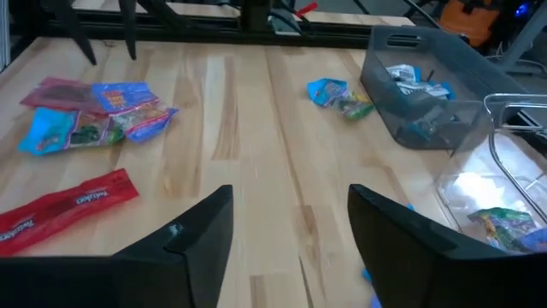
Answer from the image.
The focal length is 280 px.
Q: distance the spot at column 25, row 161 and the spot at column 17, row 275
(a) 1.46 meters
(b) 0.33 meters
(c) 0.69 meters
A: (b) 0.33 meters
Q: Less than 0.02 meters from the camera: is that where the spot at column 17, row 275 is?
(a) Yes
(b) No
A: (b) No
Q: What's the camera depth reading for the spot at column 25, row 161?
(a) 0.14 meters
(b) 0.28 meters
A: (b) 0.28 meters
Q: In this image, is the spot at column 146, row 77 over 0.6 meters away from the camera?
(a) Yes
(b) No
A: (b) No
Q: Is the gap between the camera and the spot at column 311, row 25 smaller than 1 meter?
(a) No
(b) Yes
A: (b) Yes
